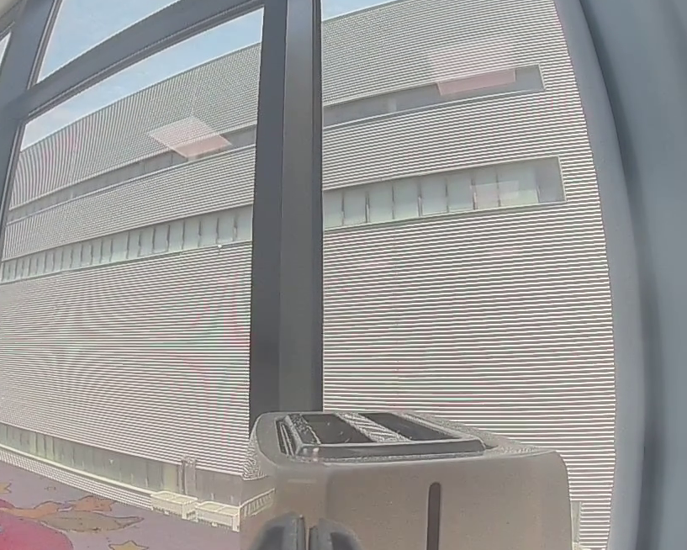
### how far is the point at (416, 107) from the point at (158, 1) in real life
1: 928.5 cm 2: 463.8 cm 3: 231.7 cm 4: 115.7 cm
4: 115.7 cm

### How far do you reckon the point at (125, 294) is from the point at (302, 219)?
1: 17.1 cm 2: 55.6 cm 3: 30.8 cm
2: 55.6 cm

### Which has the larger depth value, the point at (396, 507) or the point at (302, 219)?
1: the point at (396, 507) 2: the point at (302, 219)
2: the point at (302, 219)

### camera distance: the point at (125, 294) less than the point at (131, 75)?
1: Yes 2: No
1: Yes

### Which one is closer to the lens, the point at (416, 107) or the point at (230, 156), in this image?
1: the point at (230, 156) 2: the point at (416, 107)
2: the point at (416, 107)

